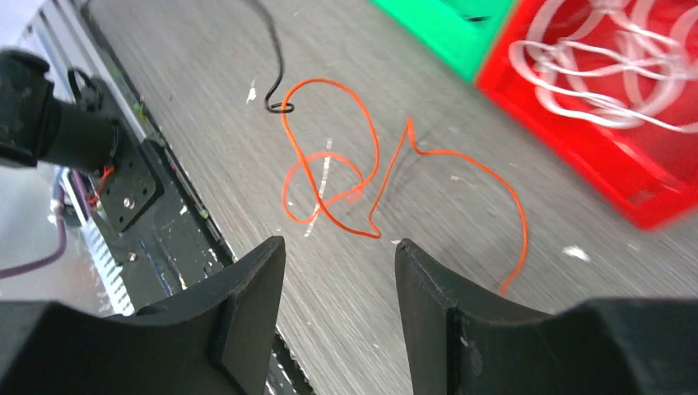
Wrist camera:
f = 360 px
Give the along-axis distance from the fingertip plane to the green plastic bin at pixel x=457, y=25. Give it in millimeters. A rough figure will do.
132
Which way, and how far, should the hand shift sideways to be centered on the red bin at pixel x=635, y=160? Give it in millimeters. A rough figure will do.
right: 137
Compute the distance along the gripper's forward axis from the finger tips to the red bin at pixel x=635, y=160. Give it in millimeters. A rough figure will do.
36
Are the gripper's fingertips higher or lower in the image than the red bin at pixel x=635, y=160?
lower
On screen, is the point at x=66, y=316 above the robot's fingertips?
no
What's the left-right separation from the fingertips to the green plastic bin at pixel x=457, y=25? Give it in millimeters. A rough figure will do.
right: 70
